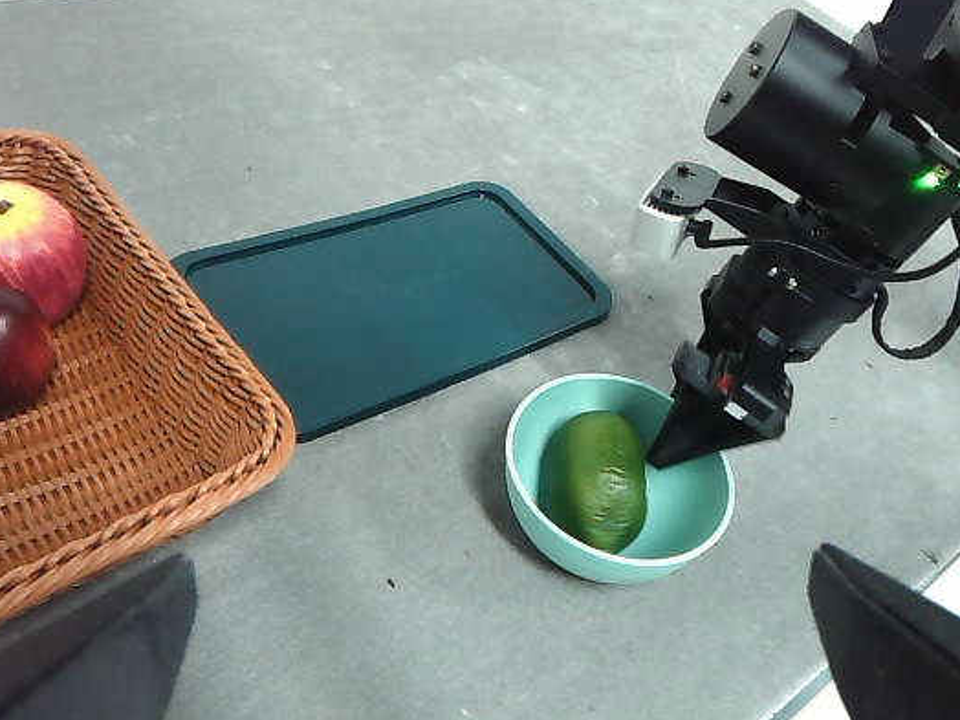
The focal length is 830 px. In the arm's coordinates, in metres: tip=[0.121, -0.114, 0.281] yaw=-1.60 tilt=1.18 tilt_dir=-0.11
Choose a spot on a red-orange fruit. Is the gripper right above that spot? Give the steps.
Red-orange fruit: at (11, 246)
Spot straight below the gripper: below the picture
Error right in the picture ≈ -0.218 m
Error up in the picture ≈ 0.277 m
Picture right, in the arm's axes = (cos(yaw), sin(yaw)) = (cos(-1.60), sin(-1.60)) = (-0.029, -1.000)
Picture up, in the arm's axes = (-sin(yaw), cos(yaw)) = (1.000, -0.029)
Move = error right · picture right + error up · picture up = -0.218 · (-0.029, -1.000) + 0.277 · (1.000, -0.029) = (0.283, 0.210) m
Goal = tip + move = (0.121, -0.114) + (0.283, 0.210) = (0.404, 0.096) m
Distance to move = √(0.283² + 0.210²) = 0.352 m
Lined up (within 0.02 m)? 0.352 ≥ 0.02, so no
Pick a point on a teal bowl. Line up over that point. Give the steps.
Teal bowl: at (631, 572)
Spot straight below the gripper: below the picture
Error right in the picture ≈ 0.101 m
Error up in the picture ≈ 0.155 m
Picture right, in the arm's axes = (cos(yaw), sin(yaw)) = (cos(-1.60), sin(-1.60)) = (-0.029, -1.000)
Picture up, in the arm's axes = (-sin(yaw), cos(yaw)) = (1.000, -0.029)
Move = error right · picture right + error up · picture up = 0.101 · (-0.029, -1.000) + 0.155 · (1.000, -0.029) = (0.152, -0.105) m
Goal = tip + move = (0.121, -0.114) + (0.152, -0.105) = (0.273, -0.219) m
Distance to move = √(0.152² + (-0.105)²) = 0.185 m
Lined up before the move (within 0.02 m)? 0.185 ≥ 0.02, so no
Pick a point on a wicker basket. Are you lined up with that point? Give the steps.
Wicker basket: at (127, 427)
Spot straight below the gripper: below the picture
Error right in the picture ≈ -0.156 m
Error up in the picture ≈ 0.226 m
Picture right, in the arm's axes = (cos(yaw), sin(yaw)) = (cos(-1.60), sin(-1.60)) = (-0.029, -1.000)
Picture up, in the arm's axes = (-sin(yaw), cos(yaw)) = (1.000, -0.029)
Move = error right · picture right + error up · picture up = -0.156 · (-0.029, -1.000) + 0.226 · (1.000, -0.029) = (0.231, 0.149) m
Goal = tip + move = (0.121, -0.114) + (0.231, 0.149) = (0.352, 0.035) m
Distance to move = √(0.231² + 0.149²) = 0.275 m
Lined up (within 0.02 m)? 0.275 ≥ 0.02, so no
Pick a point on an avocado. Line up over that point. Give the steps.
Avocado: at (594, 475)
Spot straight below the gripper: below the picture
Error right in the picture ≈ 0.084 m
Error up in the picture ≈ 0.204 m
Picture right, in the arm's axes = (cos(yaw), sin(yaw)) = (cos(-1.60), sin(-1.60)) = (-0.029, -1.000)
Picture up, in the arm's axes = (-sin(yaw), cos(yaw)) = (1.000, -0.029)
Move = error right · picture right + error up · picture up = 0.084 · (-0.029, -1.000) + 0.204 · (1.000, -0.029) = (0.202, -0.090) m
Goal = tip + move = (0.121, -0.114) + (0.202, -0.090) = (0.323, -0.204) m
Distance to move = √(0.202² + (-0.090)²) = 0.221 m
Lined up before the move (within 0.02 m)? 0.221 ≥ 0.02, so no
